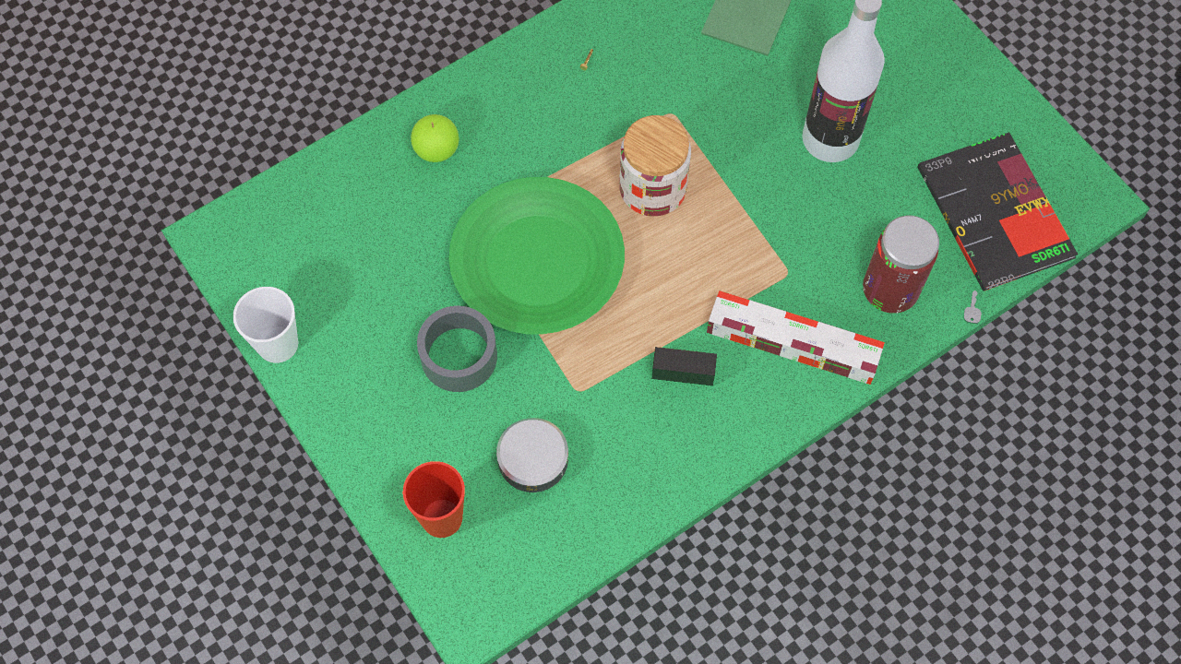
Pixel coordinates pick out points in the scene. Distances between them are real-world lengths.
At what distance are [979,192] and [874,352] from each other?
28.5 centimetres

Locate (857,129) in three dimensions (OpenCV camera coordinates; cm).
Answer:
(33.9, -25.7, 197.6)

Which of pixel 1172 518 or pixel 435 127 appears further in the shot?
pixel 1172 518

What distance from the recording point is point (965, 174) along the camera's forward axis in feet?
6.62

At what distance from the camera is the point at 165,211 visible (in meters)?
2.99

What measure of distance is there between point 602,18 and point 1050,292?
1210 mm

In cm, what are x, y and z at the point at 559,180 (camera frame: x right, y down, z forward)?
(-4.0, -19.5, 200.2)

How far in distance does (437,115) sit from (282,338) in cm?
36.8

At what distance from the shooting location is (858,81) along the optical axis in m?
1.86

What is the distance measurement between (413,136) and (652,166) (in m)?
0.32

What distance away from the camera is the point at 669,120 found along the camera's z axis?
6.323ft

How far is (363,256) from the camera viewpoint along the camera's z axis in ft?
6.51

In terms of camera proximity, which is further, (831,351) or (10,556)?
(10,556)

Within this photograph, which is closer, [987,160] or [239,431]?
[987,160]

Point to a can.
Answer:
(532, 455)

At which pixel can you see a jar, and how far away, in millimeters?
(900, 264), 1831 millimeters

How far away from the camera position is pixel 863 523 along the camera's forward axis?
8.987ft

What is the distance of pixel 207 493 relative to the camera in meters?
2.76

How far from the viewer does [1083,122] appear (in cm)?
306.7
